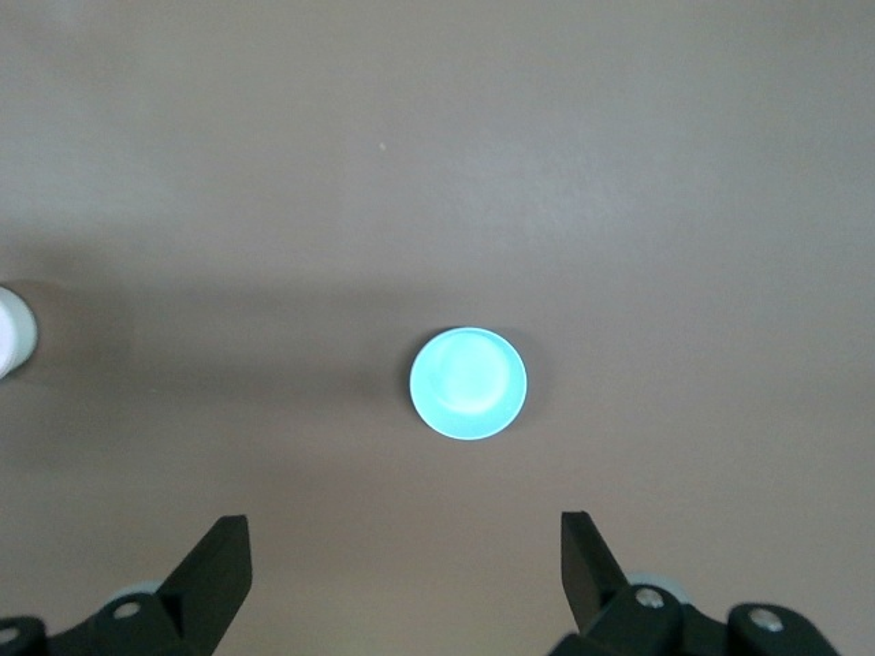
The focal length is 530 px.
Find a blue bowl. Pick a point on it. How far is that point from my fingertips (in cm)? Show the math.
Where the fingertips would meet: pixel (406, 522), depth ≈ 16.4 cm
Blue bowl: pixel (469, 381), depth ≈ 57.5 cm
Forward = object depth - fingertip depth = 57.5 - 16.4 = 41.1 cm
Right of the fingertips ≈ 4.2 cm
Down from the fingertips ≈ -0.4 cm
Distance = √(forward² + right² + down²) = √(41.1² + 4.2² + (-0.4)²) = 41.3 cm
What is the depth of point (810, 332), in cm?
56.6
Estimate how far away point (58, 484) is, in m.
0.620
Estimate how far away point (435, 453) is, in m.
0.601
